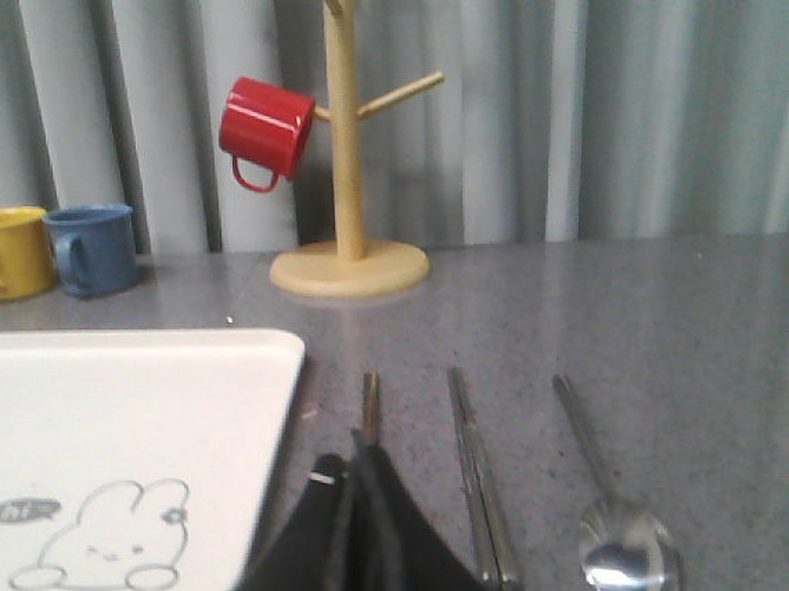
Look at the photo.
Q1. The tray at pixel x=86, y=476: how far in front of the fingers, along the direction the hand points?
A1. 7.4 in

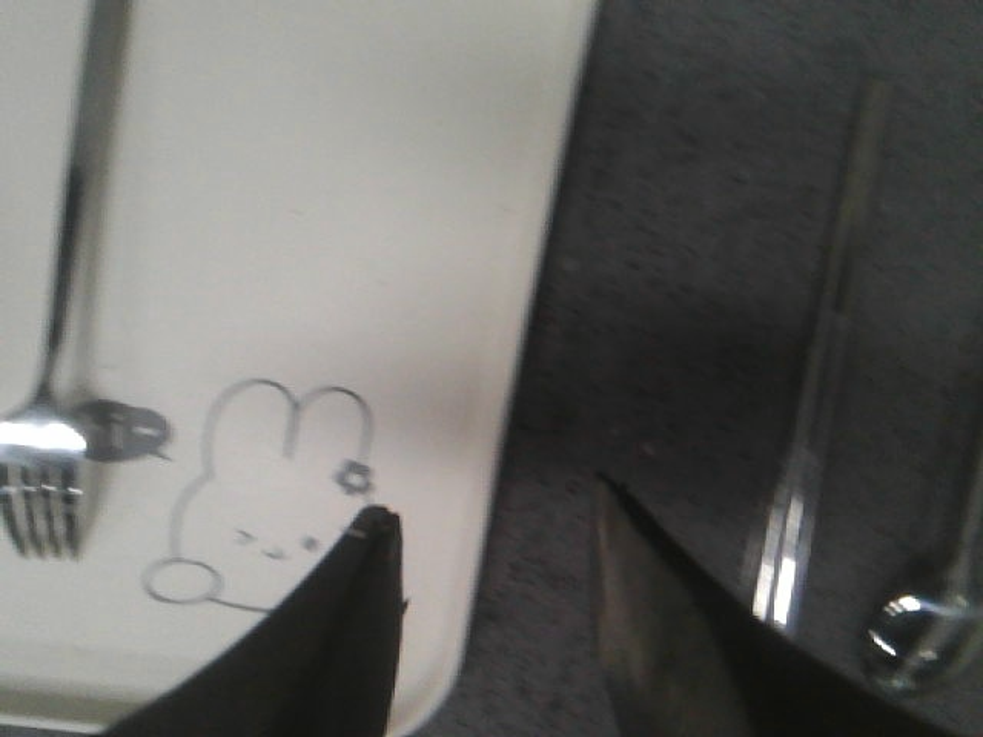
Q2. The fork at pixel x=42, y=444: how far in front of the fingers, along the direction the hand points?
A2. 3.9 in

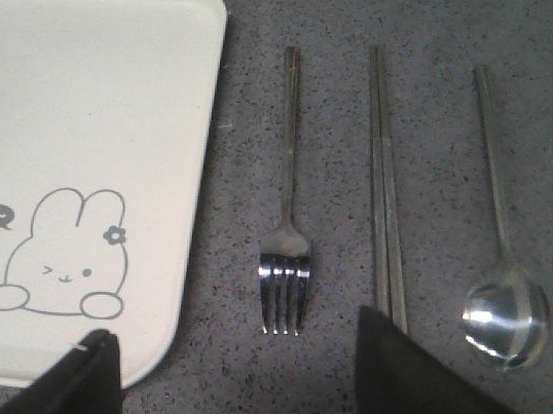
Q3. The fork at pixel x=283, y=270: how far in front of the fingers, along the direction the hand points?
A3. 4.8 in

